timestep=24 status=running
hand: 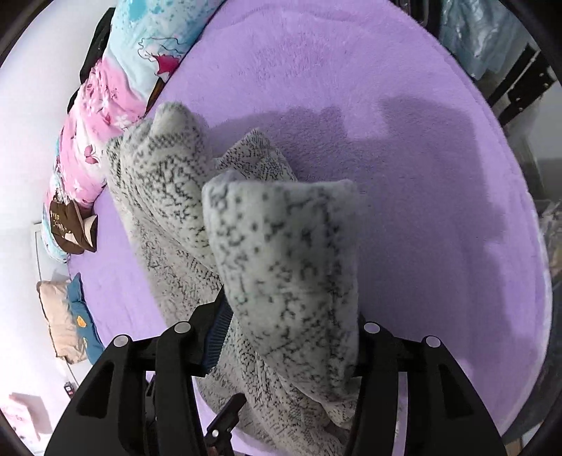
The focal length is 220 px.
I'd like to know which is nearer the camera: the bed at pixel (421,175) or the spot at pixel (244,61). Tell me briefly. The bed at pixel (421,175).
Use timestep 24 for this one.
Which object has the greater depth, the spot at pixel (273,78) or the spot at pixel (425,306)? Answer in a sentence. That's the spot at pixel (273,78).
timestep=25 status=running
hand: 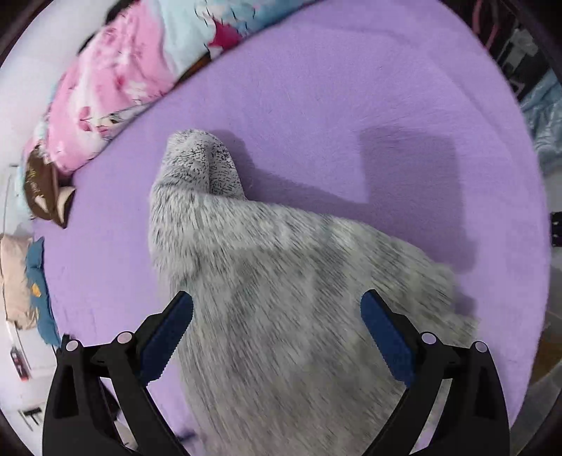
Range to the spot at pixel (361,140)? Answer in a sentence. It's about 0.188 m away.
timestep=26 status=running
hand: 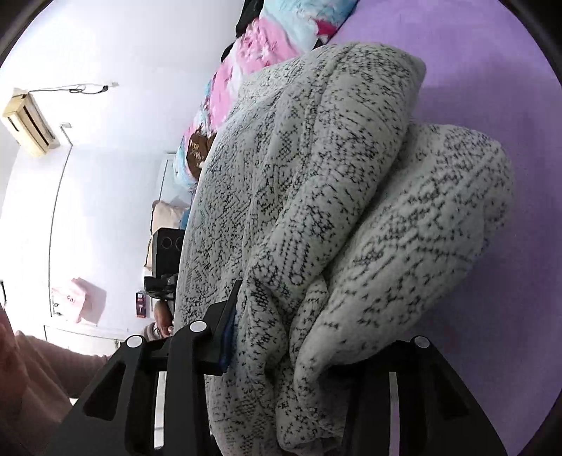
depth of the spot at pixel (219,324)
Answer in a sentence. Its depth is about 0.087 m.
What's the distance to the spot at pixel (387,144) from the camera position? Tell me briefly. Roughly 0.070 m from the viewpoint.
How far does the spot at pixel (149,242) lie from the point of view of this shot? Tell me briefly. Maybe 1.680 m.
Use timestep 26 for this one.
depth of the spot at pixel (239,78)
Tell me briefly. 0.618 m, roughly.
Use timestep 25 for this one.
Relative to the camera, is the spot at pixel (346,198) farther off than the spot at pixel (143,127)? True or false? false
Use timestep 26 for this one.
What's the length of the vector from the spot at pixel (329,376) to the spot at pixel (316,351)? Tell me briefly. Straight line: 0.016 m.
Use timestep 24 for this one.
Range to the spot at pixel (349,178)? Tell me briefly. Roughly 0.189 m from the viewpoint.
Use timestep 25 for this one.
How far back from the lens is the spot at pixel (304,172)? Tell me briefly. Maybe 0.216 m.
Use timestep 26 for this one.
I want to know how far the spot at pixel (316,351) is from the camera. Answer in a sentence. Its depth is about 0.066 m.
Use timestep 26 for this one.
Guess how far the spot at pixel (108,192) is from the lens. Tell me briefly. Roughly 1.494 m from the viewpoint.
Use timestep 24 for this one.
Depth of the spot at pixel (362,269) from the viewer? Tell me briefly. 0.187 m from the camera.
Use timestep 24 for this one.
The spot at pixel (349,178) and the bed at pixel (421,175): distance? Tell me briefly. Roughly 0.068 m.
